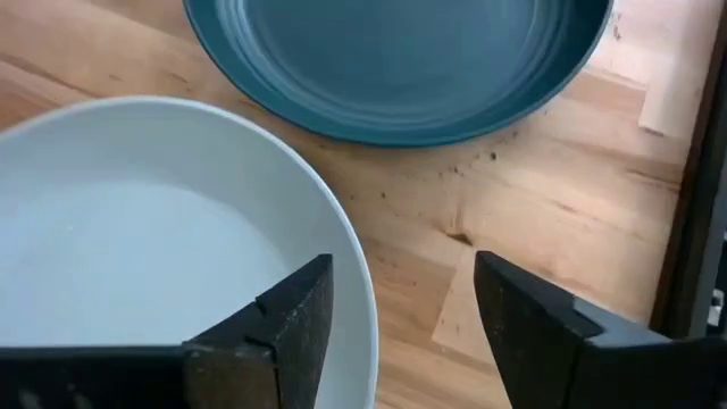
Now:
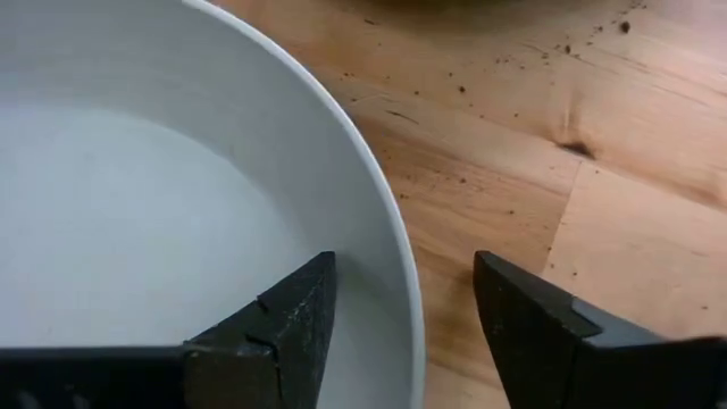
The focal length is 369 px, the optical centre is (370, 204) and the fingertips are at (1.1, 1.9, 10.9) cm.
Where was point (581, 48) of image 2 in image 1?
[464, 169]
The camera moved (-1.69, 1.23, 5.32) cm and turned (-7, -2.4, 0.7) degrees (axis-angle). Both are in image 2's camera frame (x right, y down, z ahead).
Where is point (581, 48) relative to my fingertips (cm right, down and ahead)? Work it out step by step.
Same point in image 1: (464, 169)
Lens distortion: small
Without the rotation = (464, 169) rotated by (7, 2.4, -0.7) degrees = (482, 121)
Parallax in x = 482 − 581 = -99 px
Pixels from centre = 482 − 370 = 112 px
Depth = (focal length × move right − pixels from centre × move ahead) ÷ parallax = (369 × (-1.69) − 112 × 5.32) ÷ (-99) = (-623.61 − 595.84) ÷ (-99) = -1219.45 ÷ (-99) = 12.3 cm
Right of the camera = (x − centre x) × depth ÷ focal length = (581 − 370) × 12.3 ÷ 369 = 7.0 cm
Down from the camera = (y − centre y) × depth ÷ focal length = (48 − 204) × 12.3 ÷ 369 = -5.2 cm
Offset = (right, down, depth) − fingertips = (7.0, -5.2, 12.3) − (1.1, 1.9, 10.9) = (5.9, -7.1, 1.4) cm
Would closing now pinch that exact spot? no
